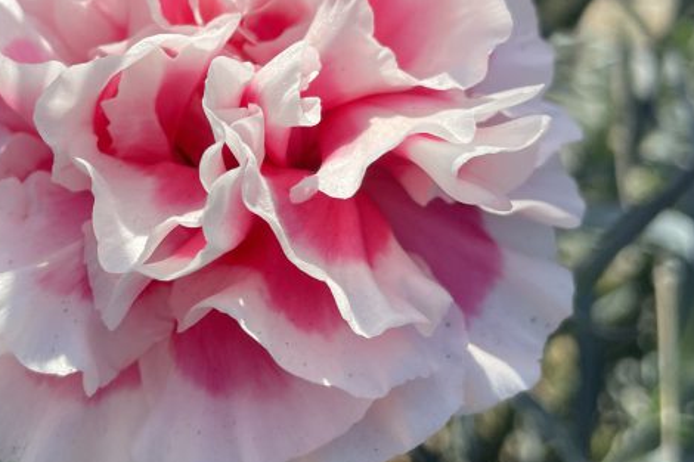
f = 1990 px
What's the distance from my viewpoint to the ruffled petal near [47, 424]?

16.8 centimeters

